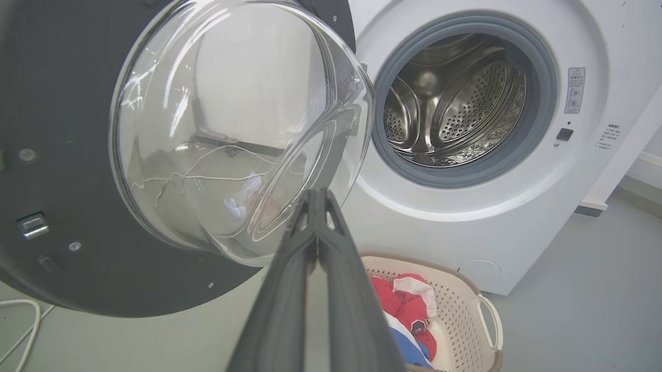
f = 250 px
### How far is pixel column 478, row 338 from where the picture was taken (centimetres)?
49.0 cm

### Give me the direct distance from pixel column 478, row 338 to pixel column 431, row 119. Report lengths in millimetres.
647 mm

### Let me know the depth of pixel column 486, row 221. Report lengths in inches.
22.5 in

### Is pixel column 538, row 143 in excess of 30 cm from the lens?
Yep

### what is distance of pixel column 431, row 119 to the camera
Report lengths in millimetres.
866 mm

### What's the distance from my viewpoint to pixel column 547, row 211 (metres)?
0.530 m

